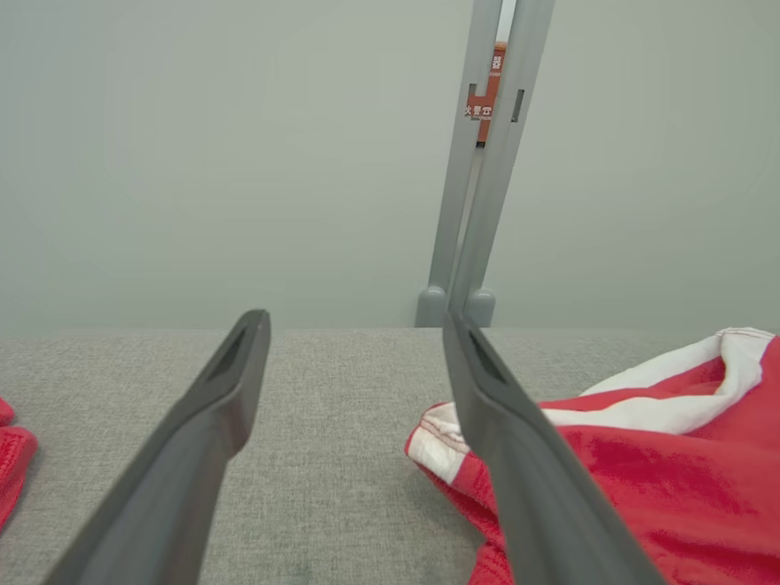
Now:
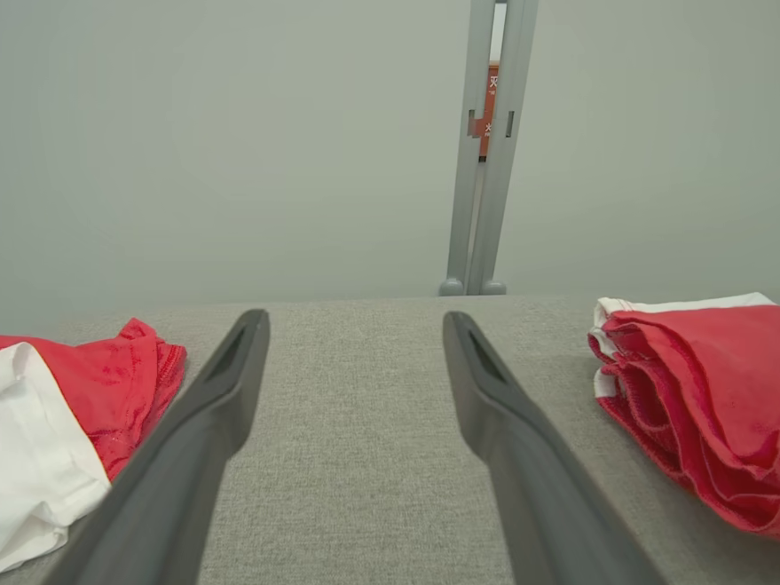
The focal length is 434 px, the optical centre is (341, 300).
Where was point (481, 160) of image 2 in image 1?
[479, 146]
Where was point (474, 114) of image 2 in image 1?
[475, 89]
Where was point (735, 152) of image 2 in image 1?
[765, 156]
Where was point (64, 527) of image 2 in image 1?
out of view
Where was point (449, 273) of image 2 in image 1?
[431, 280]
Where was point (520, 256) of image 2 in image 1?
[514, 263]
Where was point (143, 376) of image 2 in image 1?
out of view
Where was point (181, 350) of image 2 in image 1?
[24, 441]
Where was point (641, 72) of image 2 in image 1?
[676, 52]
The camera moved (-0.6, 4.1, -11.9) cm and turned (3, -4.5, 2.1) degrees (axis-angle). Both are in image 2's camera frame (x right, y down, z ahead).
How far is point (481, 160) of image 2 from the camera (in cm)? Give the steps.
Same point in image 1: (479, 146)
Lens distortion: small
With the camera's turn undone = (479, 146) rotated by (-3, 4.5, -2.1) degrees = (509, 162)
Parallax in x = 509 − 481 = 28 px
Pixels from centre = 509 − 341 = 168 px
Depth = (focal length × move right − pixels from centre × move ahead) / parallax = (434 × (-0.6) − 168 × (-11.9)) / 28 = (-260.4 − (-1999.2)) / 28 = 1738.8 / 28 = 62.1 cm
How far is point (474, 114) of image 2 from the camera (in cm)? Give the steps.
Same point in image 1: (475, 89)
Lens distortion: small
With the camera's turn undone = (475, 89) rotated by (-3, 4.5, -2.1) degrees = (502, 106)
Parallax in x = 502 − 474 = 28 px
Pixels from centre = 502 − 341 = 161 px
Depth = (focal length × move right − pixels from centre × move ahead) / parallax = (434 × (-0.6) − 161 × (-11.9)) / 28 = (-260.4 − (-1915.9)) / 28 = 1655.5 / 28 = 59.1 cm
